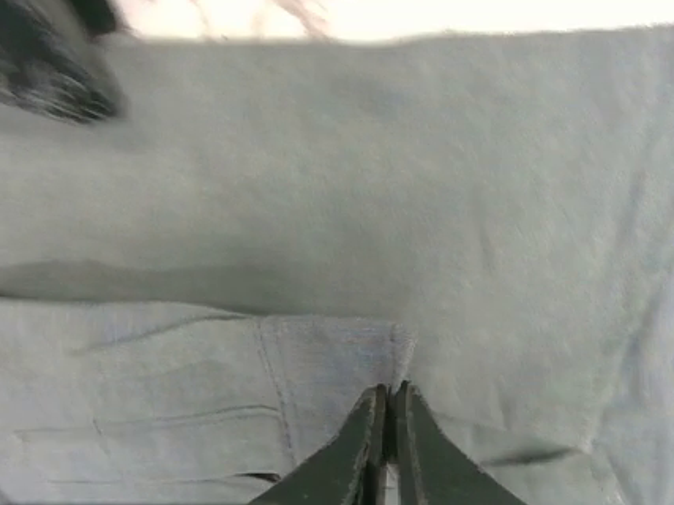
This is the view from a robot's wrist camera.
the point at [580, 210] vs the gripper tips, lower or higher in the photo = higher
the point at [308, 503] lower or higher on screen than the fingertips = lower
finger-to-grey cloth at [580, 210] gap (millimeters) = 80
